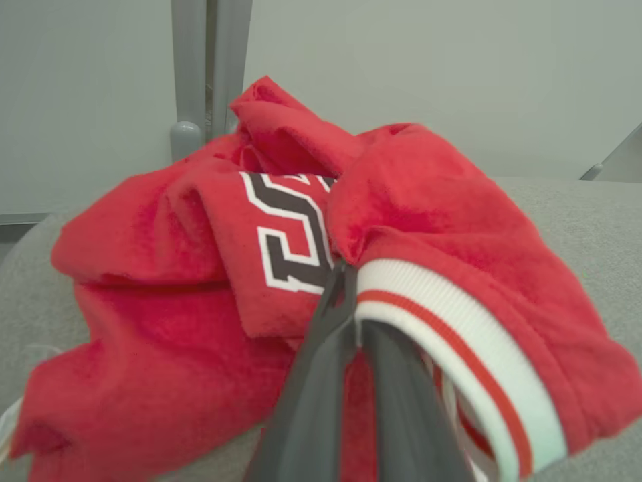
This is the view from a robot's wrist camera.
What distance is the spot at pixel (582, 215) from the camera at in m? About 0.297 metres from the camera.
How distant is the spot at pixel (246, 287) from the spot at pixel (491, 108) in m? Somewhere around 0.637 metres.
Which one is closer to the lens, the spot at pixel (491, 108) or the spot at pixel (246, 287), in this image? the spot at pixel (246, 287)
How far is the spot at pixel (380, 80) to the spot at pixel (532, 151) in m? I get 0.447 metres.
